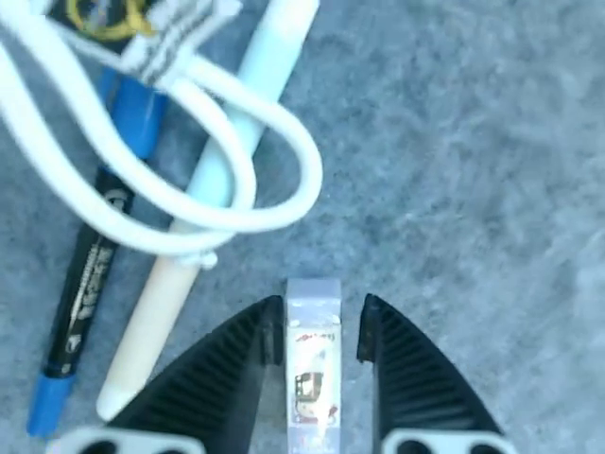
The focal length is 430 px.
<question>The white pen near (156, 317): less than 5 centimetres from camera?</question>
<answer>no</answer>
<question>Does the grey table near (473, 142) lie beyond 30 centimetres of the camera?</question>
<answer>no</answer>
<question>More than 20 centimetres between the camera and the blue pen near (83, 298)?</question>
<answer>no</answer>
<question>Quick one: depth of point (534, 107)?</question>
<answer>11.6 centimetres</answer>
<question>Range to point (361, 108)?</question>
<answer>11.6 centimetres</answer>
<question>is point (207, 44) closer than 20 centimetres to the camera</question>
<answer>yes</answer>
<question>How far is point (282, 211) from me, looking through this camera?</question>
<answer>10.8 centimetres</answer>
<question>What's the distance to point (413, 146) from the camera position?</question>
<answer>11.9 centimetres</answer>
